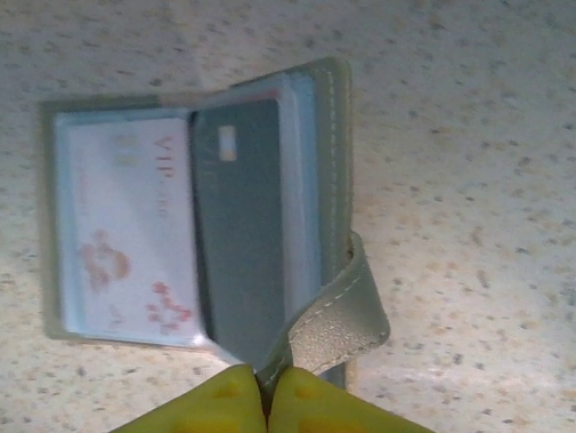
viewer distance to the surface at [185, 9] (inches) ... 7
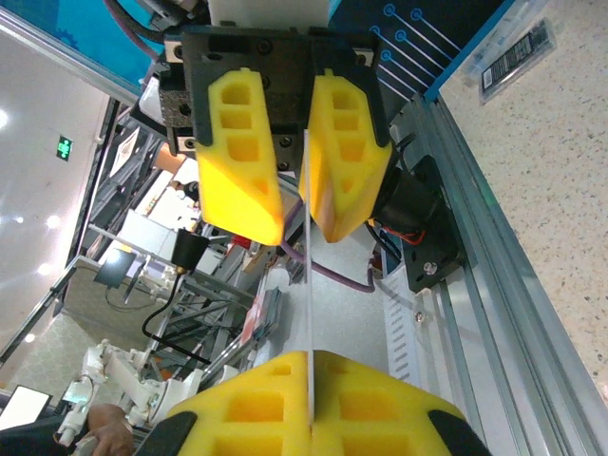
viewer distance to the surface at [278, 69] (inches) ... 6
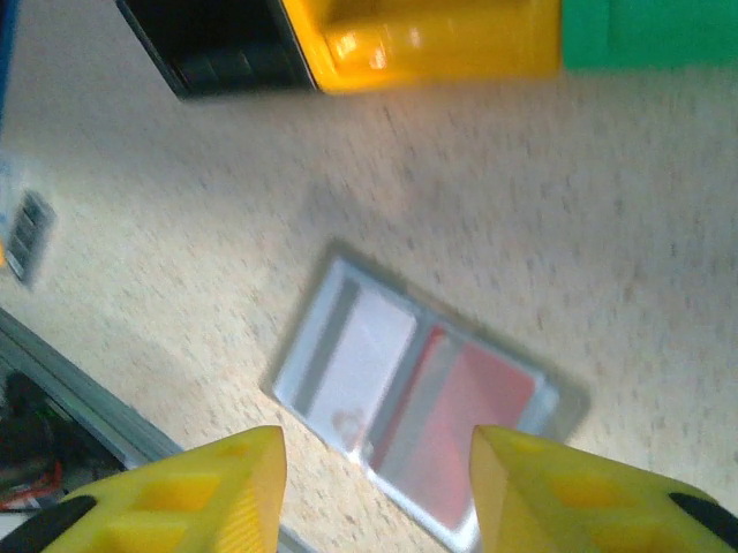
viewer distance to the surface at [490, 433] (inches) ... 3
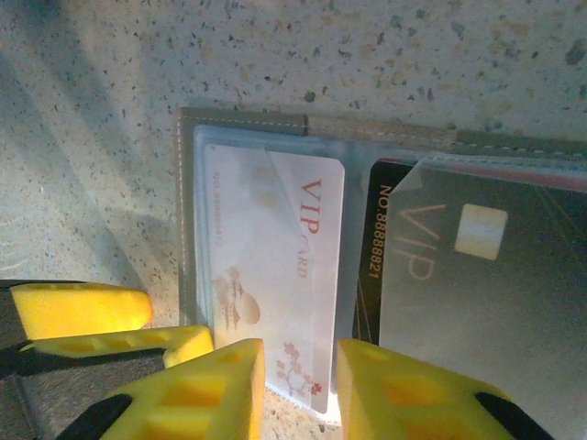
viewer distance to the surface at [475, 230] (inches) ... 3
